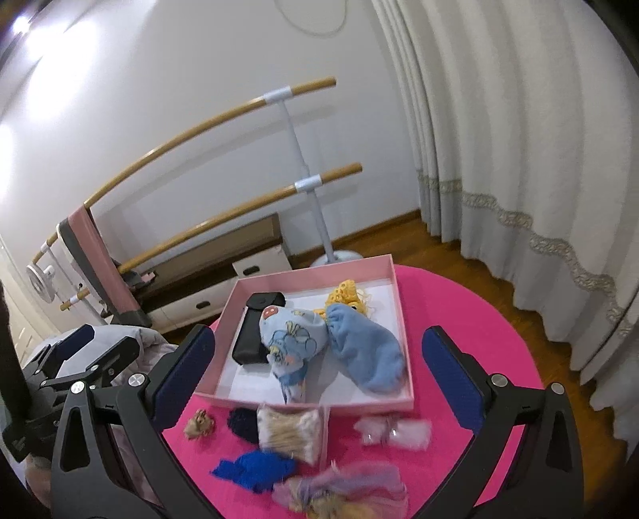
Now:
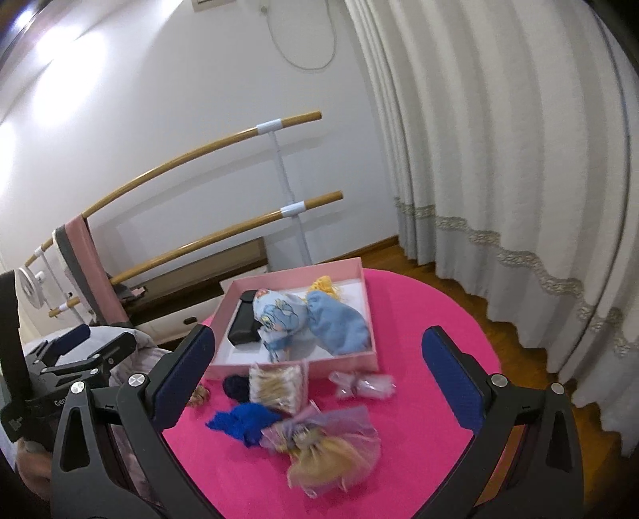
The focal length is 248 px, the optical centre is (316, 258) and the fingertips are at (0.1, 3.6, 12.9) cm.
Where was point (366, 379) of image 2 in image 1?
[399, 427]
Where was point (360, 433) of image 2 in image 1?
[387, 495]
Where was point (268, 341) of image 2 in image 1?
[278, 374]
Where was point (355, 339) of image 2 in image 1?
[387, 371]
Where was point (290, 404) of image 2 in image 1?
[306, 453]
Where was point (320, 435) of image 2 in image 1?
[341, 501]
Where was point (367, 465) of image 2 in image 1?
out of view
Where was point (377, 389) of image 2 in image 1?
[411, 439]
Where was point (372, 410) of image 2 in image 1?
[402, 460]
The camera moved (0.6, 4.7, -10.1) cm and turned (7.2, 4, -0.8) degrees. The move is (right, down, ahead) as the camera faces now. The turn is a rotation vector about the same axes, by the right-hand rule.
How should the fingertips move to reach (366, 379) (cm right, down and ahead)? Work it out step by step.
Match in image 1: (399, 427)
Lens distortion: too large to triangulate
Depth by eye ≈ 28.0 cm
Right of the camera ≈ 6.3 cm
Down from the camera ≈ 15.2 cm
From the fingertips = (right, down, depth) - fingertips = (6.3, 15.2, 28.0) - (0.1, 3.6, 12.9) = (6.2, 11.6, 15.1) cm
Would closing now pinch that exact spot? no
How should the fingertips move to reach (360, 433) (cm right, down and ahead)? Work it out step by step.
Match in image 1: (387, 495)
Lens distortion: too large to triangulate
Depth by eye ≈ 21.3 cm
Right of the camera ≈ 4.7 cm
Down from the camera ≈ 18.8 cm
From the fingertips = (right, down, depth) - fingertips = (4.7, 18.8, 21.3) - (0.1, 3.6, 12.9) = (4.6, 15.2, 8.4) cm
Would closing now pinch that exact spot? no
